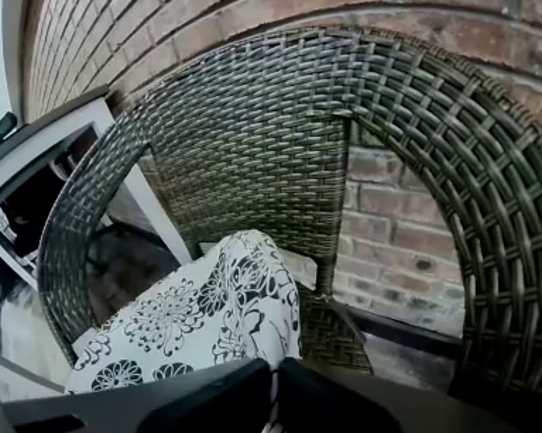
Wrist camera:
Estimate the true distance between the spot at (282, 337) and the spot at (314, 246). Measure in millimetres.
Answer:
The distance is about 163 millimeters.
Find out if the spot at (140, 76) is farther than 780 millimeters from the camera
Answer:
no
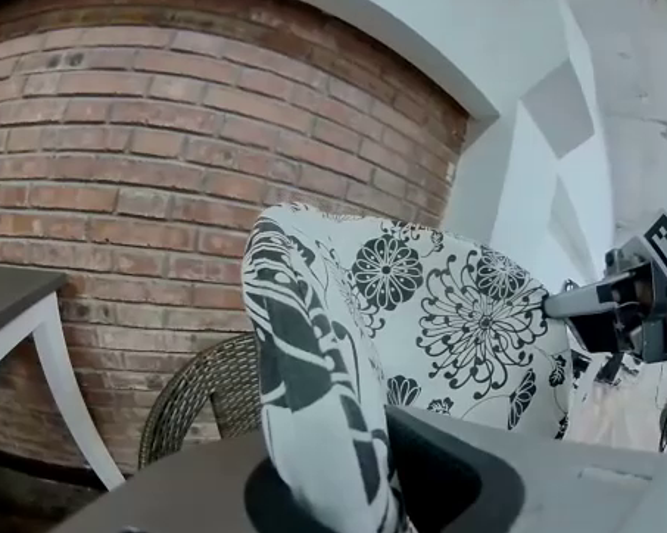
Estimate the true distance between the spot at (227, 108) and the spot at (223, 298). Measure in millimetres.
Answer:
The distance is about 407 millimeters.
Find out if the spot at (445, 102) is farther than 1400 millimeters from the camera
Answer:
no
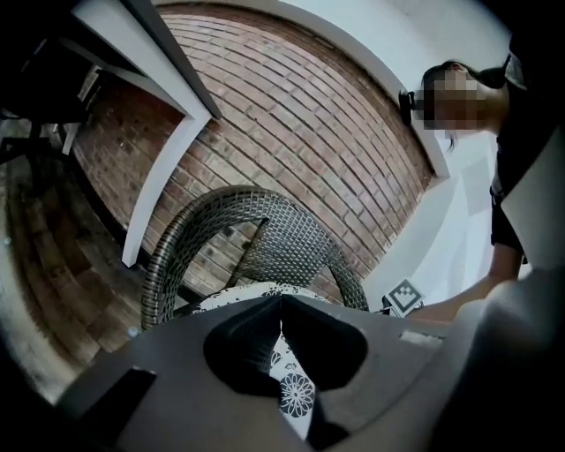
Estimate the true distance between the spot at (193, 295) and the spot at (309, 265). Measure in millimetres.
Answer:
The distance is about 549 millimeters.
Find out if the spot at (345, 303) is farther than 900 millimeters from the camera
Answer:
no
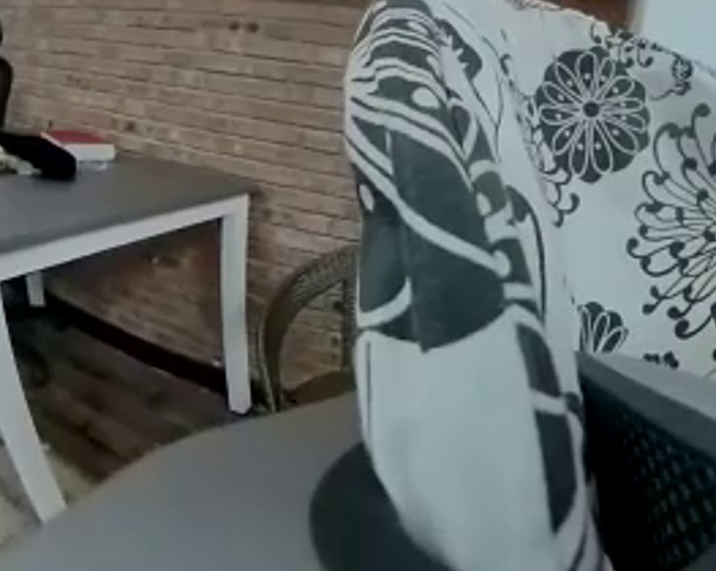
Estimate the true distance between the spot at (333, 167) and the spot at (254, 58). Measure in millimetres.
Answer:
The distance is about 415 millimeters.
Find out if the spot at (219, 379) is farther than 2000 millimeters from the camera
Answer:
no
